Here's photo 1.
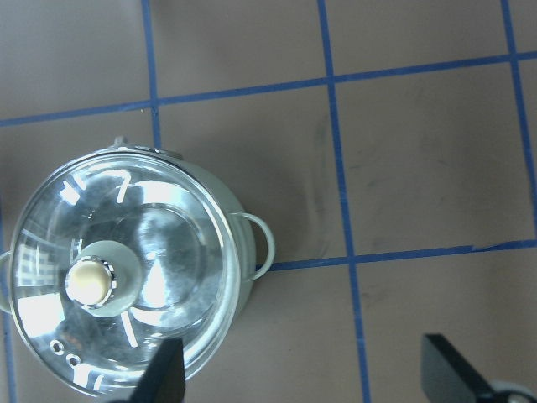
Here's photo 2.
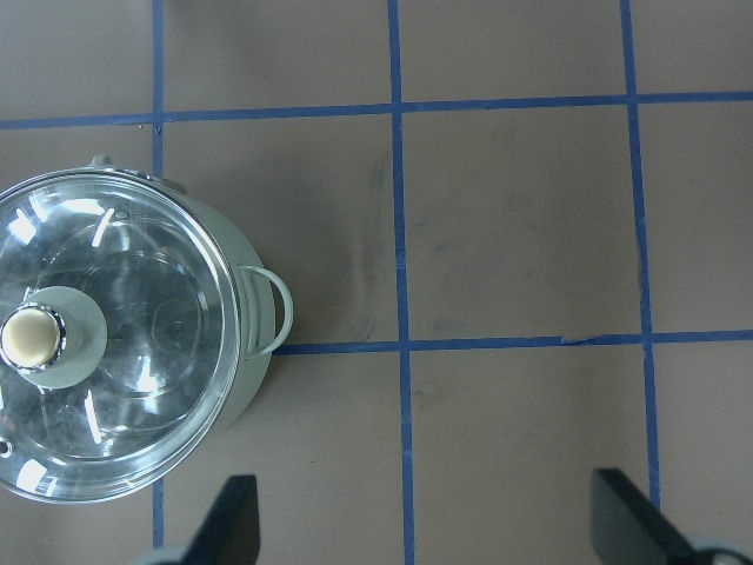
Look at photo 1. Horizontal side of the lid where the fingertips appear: right
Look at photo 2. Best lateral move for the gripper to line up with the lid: left.
